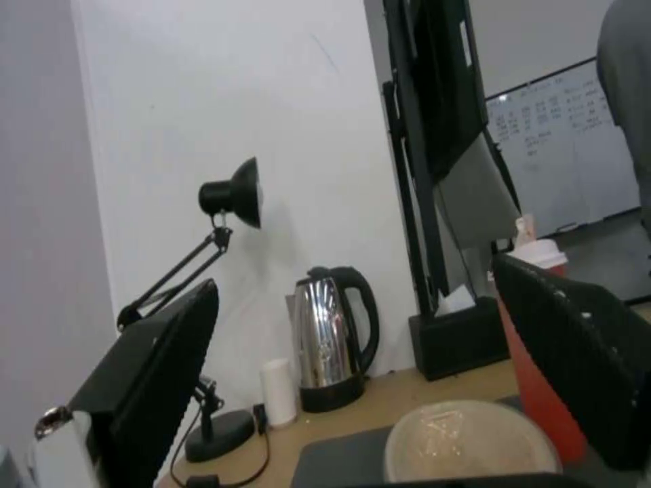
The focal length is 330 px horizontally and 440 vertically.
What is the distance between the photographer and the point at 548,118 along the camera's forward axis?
2.750 meters

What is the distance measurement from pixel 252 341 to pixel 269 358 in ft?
0.192

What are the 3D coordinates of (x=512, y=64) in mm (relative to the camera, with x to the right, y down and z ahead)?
(1663, -1257, 2988)

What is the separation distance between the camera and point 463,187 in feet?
6.303

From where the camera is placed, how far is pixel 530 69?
295.5 cm

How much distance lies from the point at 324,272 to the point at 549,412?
1.603 ft

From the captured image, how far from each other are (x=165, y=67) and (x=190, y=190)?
11.28 inches

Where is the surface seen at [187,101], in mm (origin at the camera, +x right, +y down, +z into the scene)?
(-406, -322, 958)

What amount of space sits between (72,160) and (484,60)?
321.2 centimetres

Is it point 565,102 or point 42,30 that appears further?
point 565,102

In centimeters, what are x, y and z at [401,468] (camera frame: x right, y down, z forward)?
(7.7, 17.3, 35.0)

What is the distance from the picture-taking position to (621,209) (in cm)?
268.3

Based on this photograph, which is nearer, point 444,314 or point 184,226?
point 444,314

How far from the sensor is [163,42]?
0.969 m

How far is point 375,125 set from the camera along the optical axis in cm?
87.6

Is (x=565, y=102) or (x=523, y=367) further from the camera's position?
(x=565, y=102)

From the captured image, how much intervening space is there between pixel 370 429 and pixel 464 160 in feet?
4.973

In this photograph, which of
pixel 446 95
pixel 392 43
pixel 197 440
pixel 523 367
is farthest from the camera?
pixel 392 43

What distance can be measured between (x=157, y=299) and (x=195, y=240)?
253 mm

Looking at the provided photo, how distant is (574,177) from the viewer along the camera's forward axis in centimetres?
273.1

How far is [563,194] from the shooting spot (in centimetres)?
275.2

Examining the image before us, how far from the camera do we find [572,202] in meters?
2.741

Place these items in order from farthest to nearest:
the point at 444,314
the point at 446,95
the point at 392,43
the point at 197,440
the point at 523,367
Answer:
1. the point at 392,43
2. the point at 446,95
3. the point at 444,314
4. the point at 197,440
5. the point at 523,367
